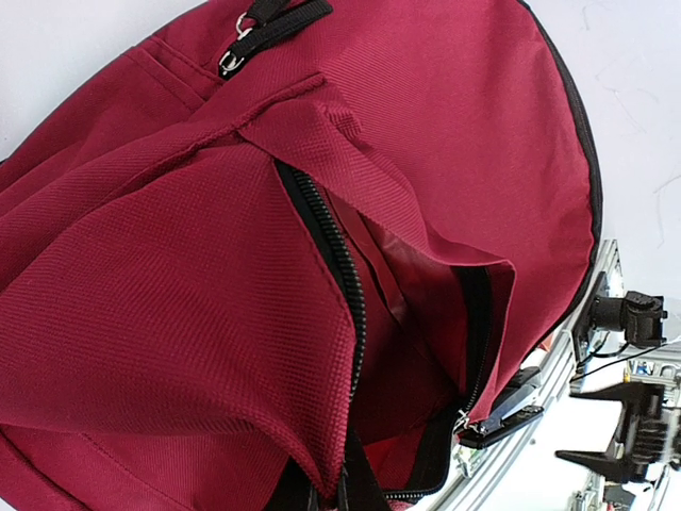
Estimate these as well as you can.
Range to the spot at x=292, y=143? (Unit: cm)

About 12.3 cm.

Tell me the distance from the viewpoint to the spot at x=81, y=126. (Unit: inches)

About 7.4 in.

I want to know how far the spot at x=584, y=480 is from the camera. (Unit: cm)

About 60.6 cm.

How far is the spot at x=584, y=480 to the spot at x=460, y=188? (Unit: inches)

About 35.3 in.

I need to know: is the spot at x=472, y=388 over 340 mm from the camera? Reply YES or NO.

NO.

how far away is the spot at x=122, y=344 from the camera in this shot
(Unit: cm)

About 9.1 cm.

